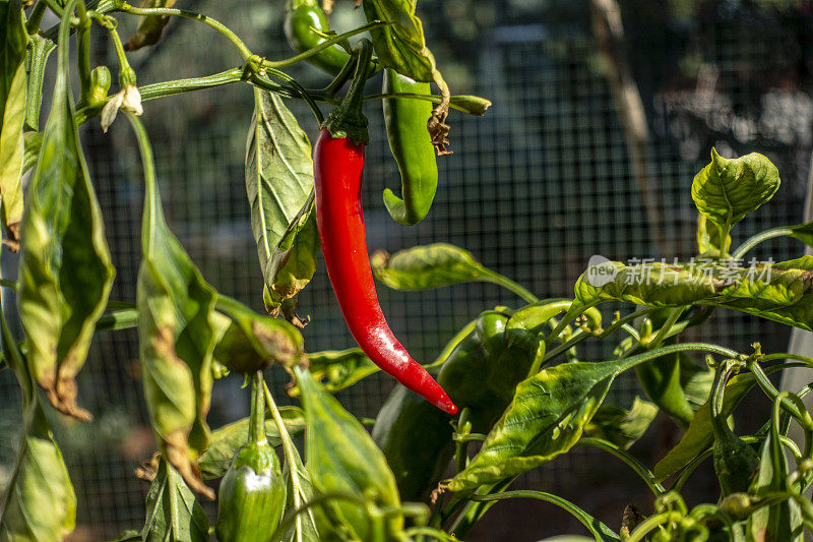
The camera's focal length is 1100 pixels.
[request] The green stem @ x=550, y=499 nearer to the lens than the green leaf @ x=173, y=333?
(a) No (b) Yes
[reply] (a) No
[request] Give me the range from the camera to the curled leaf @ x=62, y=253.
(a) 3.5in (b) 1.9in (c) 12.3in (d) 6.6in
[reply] (c) 12.3in
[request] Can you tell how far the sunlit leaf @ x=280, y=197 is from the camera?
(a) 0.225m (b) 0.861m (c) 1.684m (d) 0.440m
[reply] (d) 0.440m
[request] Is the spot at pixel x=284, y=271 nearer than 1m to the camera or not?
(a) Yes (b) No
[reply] (a) Yes
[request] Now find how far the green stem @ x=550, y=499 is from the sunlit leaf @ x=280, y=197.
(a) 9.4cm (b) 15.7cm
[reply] (b) 15.7cm
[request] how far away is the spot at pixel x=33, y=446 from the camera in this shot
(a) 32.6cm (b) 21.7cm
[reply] (a) 32.6cm
